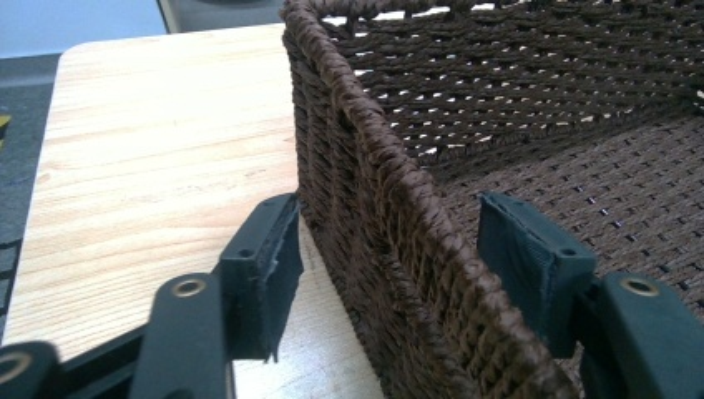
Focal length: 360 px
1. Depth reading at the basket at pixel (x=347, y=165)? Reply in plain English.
The distance between the lens and the basket at pixel (x=347, y=165) is 11.5 centimeters.
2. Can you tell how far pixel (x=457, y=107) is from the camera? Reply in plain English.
From the lens, pixel (x=457, y=107) is about 21.6 centimeters away.
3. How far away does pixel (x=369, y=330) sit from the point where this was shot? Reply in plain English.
The z-distance from the camera to pixel (x=369, y=330) is 15.8 centimeters.
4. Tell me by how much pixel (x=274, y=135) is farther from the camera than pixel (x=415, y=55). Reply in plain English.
Measured from the camera, pixel (x=274, y=135) sits behind pixel (x=415, y=55) by 8.4 centimeters.
